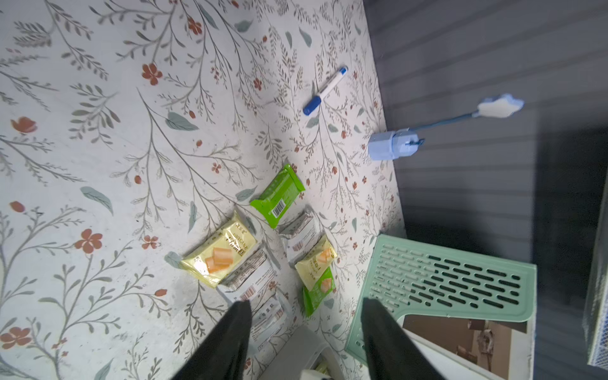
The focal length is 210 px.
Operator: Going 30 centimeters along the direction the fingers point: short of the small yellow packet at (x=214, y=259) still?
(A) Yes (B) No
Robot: (B)
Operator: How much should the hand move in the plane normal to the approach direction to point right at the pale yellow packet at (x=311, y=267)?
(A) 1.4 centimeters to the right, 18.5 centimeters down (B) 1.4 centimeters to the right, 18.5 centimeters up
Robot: (A)
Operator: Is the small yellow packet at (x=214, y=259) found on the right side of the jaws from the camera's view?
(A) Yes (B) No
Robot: (B)
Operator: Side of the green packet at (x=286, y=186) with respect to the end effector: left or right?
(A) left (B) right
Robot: (A)
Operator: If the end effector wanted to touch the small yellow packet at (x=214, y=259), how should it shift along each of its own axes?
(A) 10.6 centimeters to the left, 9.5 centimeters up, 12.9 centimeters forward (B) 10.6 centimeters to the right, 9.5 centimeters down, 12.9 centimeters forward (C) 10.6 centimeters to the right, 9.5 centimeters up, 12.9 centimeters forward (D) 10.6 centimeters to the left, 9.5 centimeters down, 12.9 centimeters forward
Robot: (D)
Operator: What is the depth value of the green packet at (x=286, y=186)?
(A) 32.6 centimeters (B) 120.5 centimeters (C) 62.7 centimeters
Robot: (A)
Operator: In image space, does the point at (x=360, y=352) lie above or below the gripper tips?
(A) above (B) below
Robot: (B)
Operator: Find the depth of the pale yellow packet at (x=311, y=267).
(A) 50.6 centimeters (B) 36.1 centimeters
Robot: (B)
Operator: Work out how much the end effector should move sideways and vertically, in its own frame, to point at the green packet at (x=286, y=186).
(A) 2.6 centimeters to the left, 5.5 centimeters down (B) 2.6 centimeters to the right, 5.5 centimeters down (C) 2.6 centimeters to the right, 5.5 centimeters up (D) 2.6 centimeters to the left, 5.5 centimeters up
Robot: (A)
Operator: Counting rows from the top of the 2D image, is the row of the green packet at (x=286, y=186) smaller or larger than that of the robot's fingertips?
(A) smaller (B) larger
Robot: (A)
